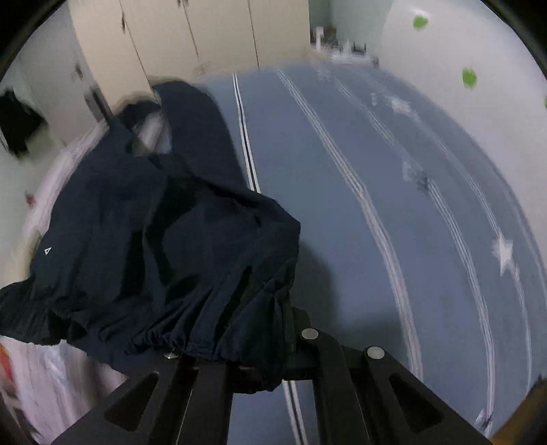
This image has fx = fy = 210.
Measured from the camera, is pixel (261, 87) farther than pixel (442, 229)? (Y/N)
Y
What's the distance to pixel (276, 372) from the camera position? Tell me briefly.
Approximately 6.2 centimetres.
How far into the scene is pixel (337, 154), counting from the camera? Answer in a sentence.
Pixel (337, 154) sits about 36.2 centimetres away.
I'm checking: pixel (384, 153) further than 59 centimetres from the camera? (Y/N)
N
